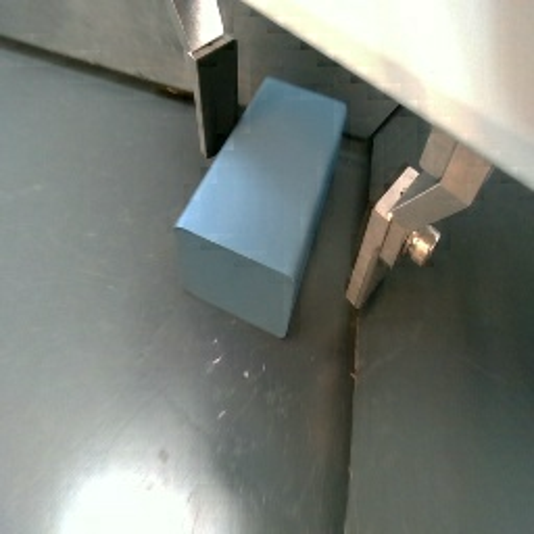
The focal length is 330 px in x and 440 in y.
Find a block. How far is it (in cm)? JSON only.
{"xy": [245, 236], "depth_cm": 12.4}
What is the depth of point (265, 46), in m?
0.206
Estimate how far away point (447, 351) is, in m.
0.104
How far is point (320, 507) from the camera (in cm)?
10.9
